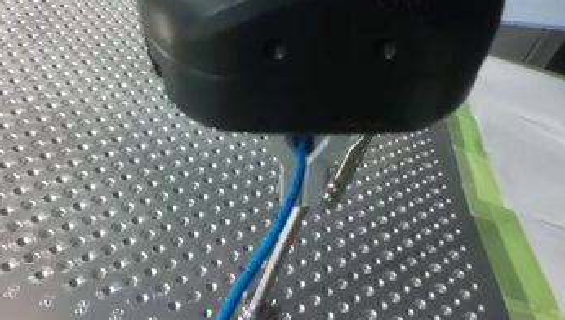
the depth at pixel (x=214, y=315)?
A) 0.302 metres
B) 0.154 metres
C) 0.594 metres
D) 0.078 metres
A) 0.302 metres
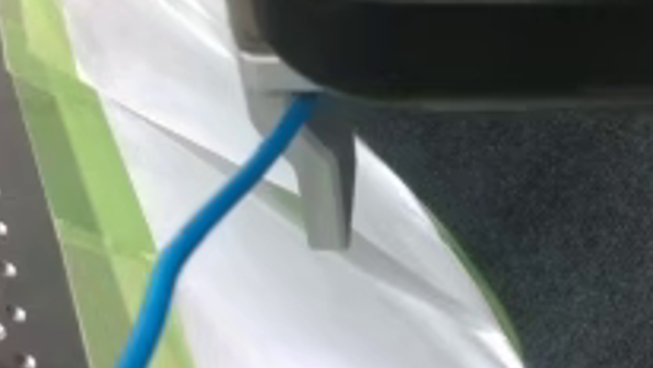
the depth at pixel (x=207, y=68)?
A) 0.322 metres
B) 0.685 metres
B) 0.685 metres
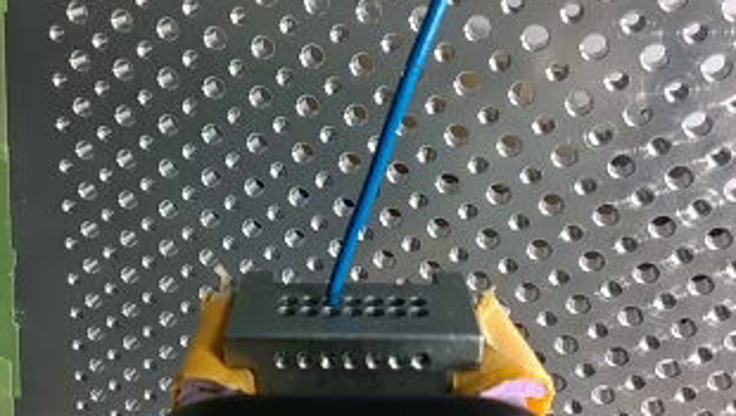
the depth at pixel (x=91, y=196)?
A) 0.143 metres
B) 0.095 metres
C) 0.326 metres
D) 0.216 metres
C) 0.326 metres
